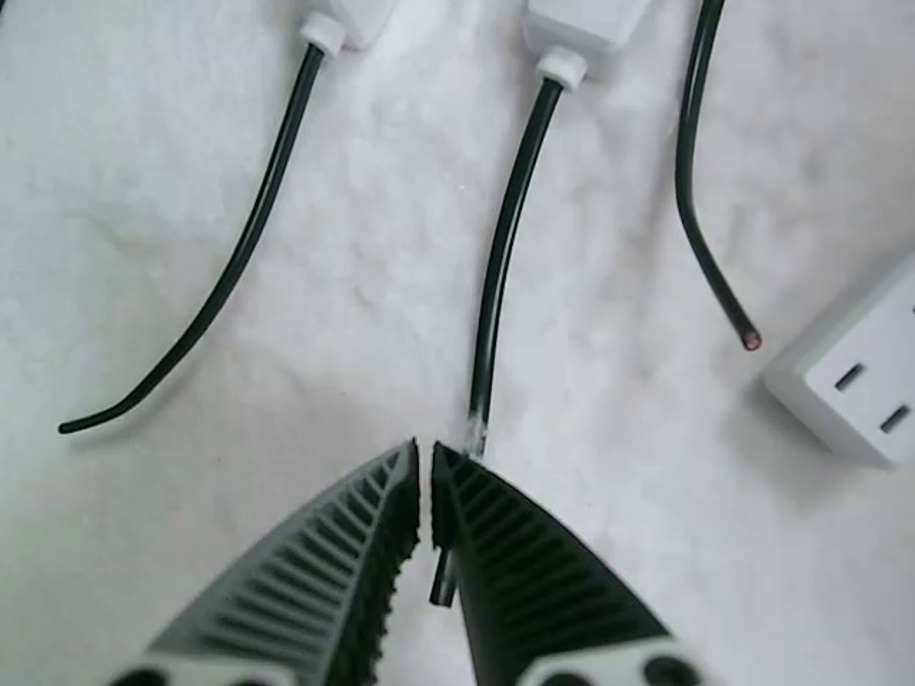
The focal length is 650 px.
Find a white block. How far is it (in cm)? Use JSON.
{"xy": [579, 29], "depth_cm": 13.9}
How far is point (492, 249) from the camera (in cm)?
15.3
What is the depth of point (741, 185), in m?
0.147
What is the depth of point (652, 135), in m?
0.150
